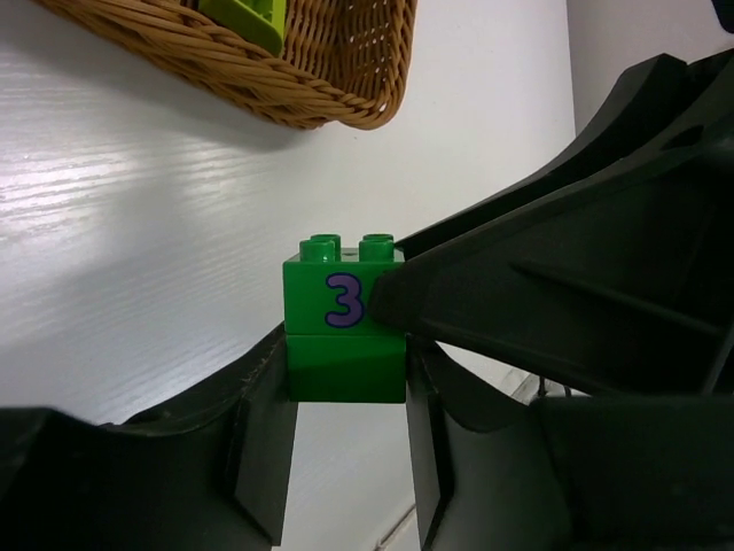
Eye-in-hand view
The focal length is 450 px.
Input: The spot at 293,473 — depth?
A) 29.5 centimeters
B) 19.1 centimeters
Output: A) 29.5 centimeters
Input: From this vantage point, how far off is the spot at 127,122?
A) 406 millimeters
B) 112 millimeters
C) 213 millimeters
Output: C) 213 millimeters
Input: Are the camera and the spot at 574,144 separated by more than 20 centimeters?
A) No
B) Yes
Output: A) No
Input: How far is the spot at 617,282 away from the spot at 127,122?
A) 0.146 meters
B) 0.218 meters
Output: B) 0.218 meters
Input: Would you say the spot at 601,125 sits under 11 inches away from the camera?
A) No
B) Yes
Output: B) Yes
